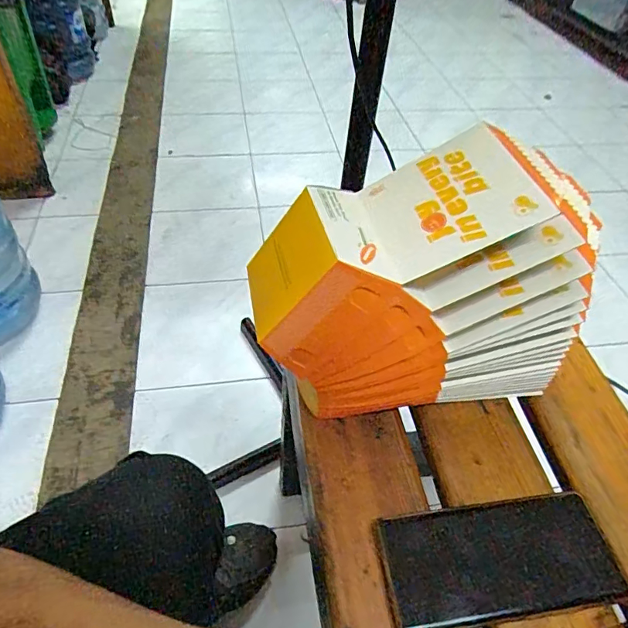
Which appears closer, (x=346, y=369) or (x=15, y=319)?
(x=346, y=369)

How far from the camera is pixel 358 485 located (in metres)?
0.375

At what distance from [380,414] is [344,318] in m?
0.132

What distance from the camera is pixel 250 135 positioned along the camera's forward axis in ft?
5.497

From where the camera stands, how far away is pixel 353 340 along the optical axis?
33.6cm

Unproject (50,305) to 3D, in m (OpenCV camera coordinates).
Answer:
(-0.604, -0.018, 1.083)

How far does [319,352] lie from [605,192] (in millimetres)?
1694

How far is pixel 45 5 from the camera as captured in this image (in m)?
1.710

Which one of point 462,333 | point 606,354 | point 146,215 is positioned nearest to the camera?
point 462,333

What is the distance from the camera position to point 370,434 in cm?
40.6

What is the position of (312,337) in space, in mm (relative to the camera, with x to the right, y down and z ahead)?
(-1, 17, 333)

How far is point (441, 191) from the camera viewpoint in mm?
345

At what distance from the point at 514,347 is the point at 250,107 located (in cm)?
169.4

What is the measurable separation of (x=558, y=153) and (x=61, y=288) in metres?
1.715

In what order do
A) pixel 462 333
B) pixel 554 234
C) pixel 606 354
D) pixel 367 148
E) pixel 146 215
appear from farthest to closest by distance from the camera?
pixel 146 215 → pixel 606 354 → pixel 367 148 → pixel 462 333 → pixel 554 234

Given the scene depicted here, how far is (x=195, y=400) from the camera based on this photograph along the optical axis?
3.124ft

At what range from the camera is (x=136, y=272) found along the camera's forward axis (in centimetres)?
120.1

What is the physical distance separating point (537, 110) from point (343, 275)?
7.537 feet

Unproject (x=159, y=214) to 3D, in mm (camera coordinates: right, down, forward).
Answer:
(-456, -293, 1401)

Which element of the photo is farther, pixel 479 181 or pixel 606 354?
pixel 606 354

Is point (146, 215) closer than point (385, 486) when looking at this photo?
No

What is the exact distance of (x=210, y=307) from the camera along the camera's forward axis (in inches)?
46.02

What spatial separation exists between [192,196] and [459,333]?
1.263m
